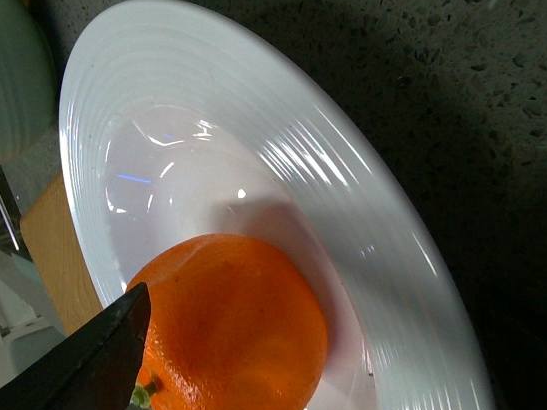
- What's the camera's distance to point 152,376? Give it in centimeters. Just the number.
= 12.0
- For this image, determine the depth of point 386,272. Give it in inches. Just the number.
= 3.1
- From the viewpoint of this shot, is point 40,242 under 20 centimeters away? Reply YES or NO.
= NO
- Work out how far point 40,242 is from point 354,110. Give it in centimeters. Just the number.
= 41.0
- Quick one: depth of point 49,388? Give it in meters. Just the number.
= 0.064
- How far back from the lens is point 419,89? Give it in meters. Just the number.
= 0.096
